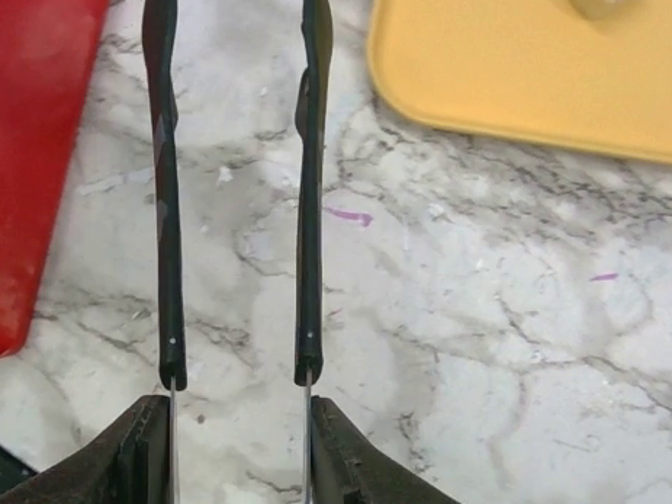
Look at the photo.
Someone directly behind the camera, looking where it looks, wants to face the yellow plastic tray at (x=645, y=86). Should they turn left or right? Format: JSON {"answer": "right"}
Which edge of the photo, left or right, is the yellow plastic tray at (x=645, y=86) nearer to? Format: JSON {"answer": "right"}
